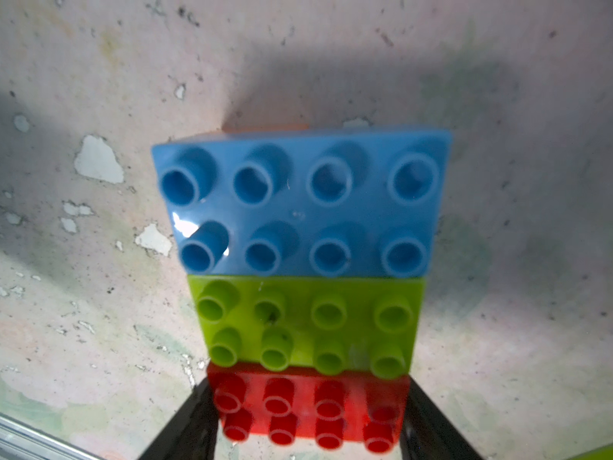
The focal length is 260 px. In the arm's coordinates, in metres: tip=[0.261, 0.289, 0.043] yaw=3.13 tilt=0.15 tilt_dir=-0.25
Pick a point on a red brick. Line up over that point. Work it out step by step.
Red brick: pixel (311, 410)
Going straight down, the gripper lands at: (301, 385)
Offset right in the picture: about 0.005 m
Offset up in the picture: about 0.003 m
Picture right, in the arm's axes = (cos(yaw), sin(yaw)) = (cos(3.13), sin(3.13)) = (-1.000, 0.012)
Picture up, in the arm's axes = (-sin(yaw), cos(yaw)) = (-0.012, -1.000)
Move = offset right * picture right + offset up * picture up = 0.005 * (-1.000, 0.012) + 0.003 * (-0.012, -1.000) = (-0.005, -0.003) m
Goal = tip + move = (0.261, 0.289) + (-0.005, -0.003) = (0.256, 0.286) m
Length of the move = sqrt((-0.005)^2 + (-0.003)^2) = 0.006 m
Lined up before the move (within 0.02 m)? 0.006 < 0.02, so yes
